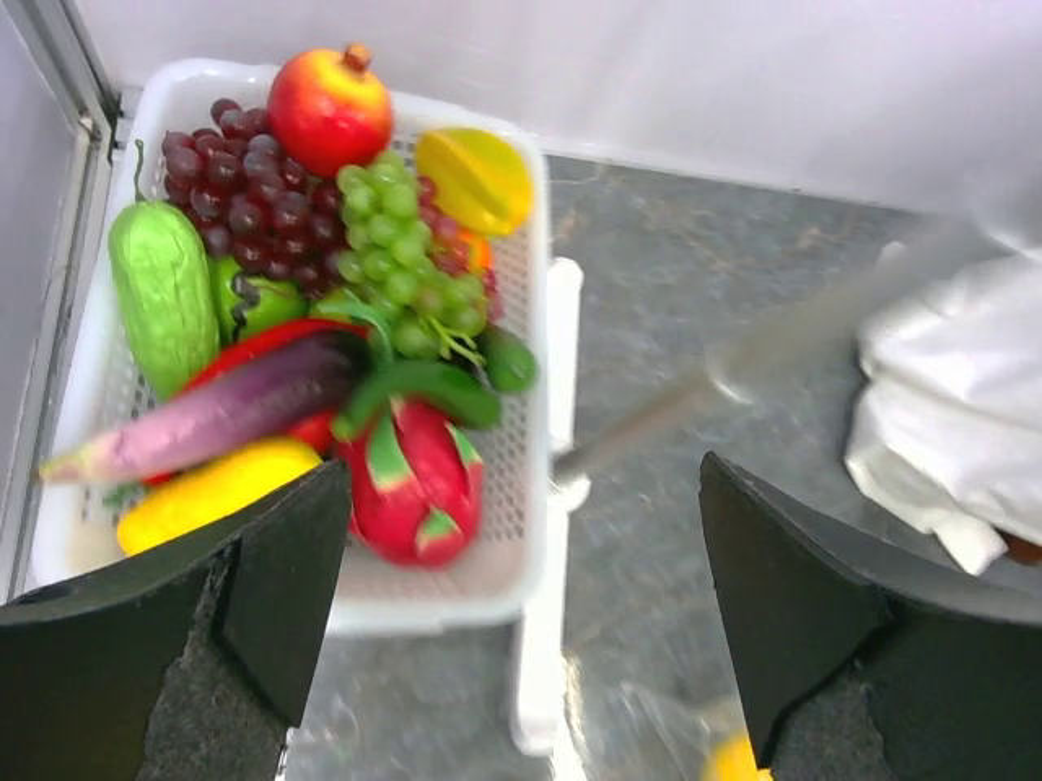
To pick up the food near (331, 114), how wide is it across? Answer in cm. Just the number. 7.2
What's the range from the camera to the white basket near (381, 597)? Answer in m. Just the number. 0.359
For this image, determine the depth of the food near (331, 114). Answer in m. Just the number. 0.371
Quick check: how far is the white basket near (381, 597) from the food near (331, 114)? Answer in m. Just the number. 0.280
